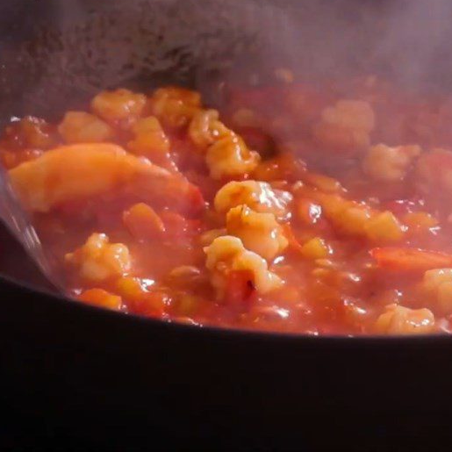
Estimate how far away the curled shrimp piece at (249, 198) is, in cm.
96.2
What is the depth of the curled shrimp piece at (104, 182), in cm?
95.8
